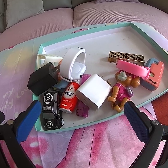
<question>narrower than 2 inches, the white charger at 94,92?</question>
<answer>yep</answer>
<question>What's the camera depth reading for the teal tray at 160,54? A rough figure will do. Write numbers in words.</question>
<answer>seven inches</answer>
<question>What distance is the red bottle at 68,97 from the camera at? A rough figure will do. Write numbers in words.</question>
<answer>six inches</answer>
